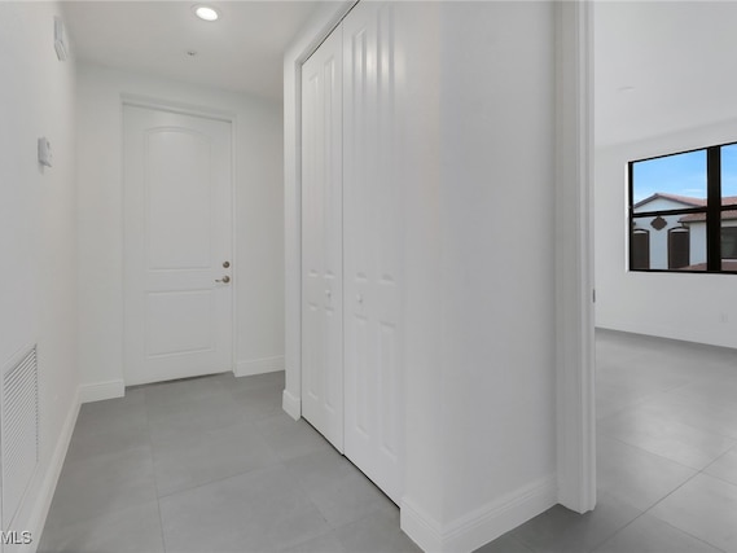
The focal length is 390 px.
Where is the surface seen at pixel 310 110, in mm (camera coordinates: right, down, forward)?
(-375, -1060, 2485)

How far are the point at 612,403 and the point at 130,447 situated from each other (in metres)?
3.29

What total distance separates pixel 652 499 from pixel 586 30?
6.77 ft

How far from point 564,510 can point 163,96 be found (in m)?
3.93

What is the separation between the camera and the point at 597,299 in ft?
20.3

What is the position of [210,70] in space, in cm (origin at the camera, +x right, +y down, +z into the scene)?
(-129, -167, 313)

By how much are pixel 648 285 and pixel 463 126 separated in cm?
557

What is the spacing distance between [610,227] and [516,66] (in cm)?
540

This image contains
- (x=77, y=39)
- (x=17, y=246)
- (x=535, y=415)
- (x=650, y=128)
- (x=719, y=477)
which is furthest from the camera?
(x=650, y=128)

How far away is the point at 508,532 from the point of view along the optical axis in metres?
1.56

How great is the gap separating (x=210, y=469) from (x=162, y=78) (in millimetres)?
3092

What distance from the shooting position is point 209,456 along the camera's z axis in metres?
2.13

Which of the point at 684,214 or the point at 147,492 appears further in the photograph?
the point at 684,214

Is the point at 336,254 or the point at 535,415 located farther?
the point at 336,254

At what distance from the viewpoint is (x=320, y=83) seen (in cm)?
236

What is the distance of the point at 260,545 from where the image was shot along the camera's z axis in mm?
1466

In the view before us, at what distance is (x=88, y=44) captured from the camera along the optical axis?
2700mm

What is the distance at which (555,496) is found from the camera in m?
1.75

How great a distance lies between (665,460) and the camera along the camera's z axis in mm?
2145

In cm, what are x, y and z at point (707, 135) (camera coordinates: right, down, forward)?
(421, -175, 499)

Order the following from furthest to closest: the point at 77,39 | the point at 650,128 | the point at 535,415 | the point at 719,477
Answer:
1. the point at 650,128
2. the point at 77,39
3. the point at 719,477
4. the point at 535,415

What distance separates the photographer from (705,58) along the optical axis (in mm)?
3373

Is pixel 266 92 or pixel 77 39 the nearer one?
pixel 77 39
